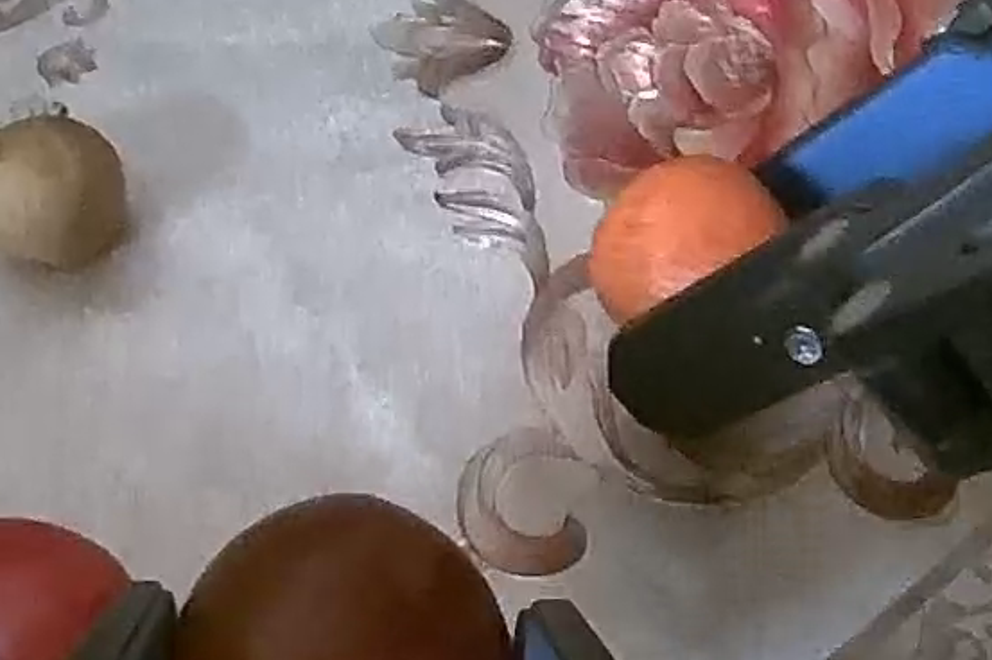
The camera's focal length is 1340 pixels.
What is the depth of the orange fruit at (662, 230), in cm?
19.5
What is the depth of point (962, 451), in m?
0.114
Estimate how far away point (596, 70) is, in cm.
24.5
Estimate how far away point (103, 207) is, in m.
0.218
